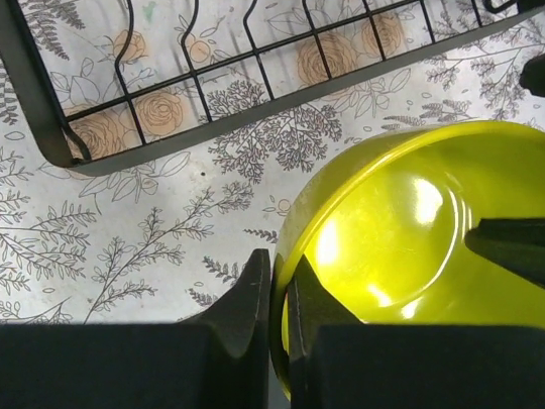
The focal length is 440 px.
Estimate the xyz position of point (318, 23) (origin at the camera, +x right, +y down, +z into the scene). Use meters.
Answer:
(0.028, -0.111, 0.264)

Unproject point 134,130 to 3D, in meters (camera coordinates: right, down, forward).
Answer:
(-0.077, -0.041, 0.245)

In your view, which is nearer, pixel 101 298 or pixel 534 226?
pixel 534 226

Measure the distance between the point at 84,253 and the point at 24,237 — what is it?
0.102 feet

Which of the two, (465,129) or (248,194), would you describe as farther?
(248,194)

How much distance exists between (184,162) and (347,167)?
151mm

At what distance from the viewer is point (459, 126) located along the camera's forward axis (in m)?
0.110

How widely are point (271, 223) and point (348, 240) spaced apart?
0.101 m

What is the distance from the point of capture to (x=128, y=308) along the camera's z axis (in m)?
0.246

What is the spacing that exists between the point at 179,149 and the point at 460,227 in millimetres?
154

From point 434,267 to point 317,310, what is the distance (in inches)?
4.07

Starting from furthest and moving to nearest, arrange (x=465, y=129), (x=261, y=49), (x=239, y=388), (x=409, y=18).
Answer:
(x=409, y=18) → (x=261, y=49) → (x=465, y=129) → (x=239, y=388)

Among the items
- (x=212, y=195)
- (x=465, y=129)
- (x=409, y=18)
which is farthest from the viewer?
(x=409, y=18)

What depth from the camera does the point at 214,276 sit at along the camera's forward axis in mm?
255

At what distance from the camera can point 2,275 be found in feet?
0.766

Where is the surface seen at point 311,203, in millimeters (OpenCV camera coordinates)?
(11, 0, 117)

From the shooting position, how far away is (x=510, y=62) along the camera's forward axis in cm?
29.0

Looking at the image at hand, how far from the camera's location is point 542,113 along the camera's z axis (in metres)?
0.296

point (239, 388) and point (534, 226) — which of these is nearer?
point (239, 388)

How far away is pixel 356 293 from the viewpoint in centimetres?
17.0

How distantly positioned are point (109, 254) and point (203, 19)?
0.144m

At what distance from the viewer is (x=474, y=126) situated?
0.110m

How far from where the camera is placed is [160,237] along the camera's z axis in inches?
9.79
